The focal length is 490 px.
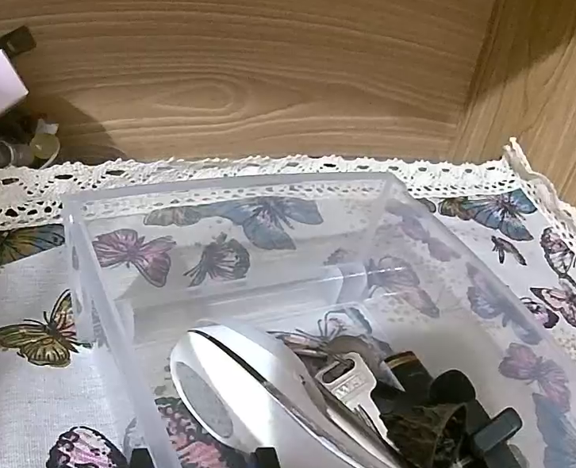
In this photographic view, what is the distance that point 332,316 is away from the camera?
10.34 inches

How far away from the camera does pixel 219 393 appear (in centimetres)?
16.1

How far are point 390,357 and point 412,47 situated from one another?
32.6 cm

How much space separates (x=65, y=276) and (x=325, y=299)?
14.4cm

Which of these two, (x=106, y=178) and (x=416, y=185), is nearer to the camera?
(x=106, y=178)

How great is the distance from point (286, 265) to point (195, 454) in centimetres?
10.6

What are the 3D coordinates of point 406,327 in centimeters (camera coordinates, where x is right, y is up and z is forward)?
(6.9, -5.1, 27.2)

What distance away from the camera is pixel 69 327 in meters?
0.212

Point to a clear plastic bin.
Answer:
(122, 335)

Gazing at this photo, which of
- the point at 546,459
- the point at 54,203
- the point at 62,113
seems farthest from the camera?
the point at 62,113

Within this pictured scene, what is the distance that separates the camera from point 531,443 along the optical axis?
0.219 m

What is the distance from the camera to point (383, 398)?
0.205 m

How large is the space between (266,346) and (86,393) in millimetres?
81

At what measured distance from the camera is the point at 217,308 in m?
0.239

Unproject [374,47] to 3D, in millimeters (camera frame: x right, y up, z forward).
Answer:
(83, 174, 426)

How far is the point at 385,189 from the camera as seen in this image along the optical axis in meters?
0.248

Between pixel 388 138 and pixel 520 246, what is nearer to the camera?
pixel 520 246

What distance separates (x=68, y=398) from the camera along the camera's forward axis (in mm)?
179

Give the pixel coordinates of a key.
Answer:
(345, 384)
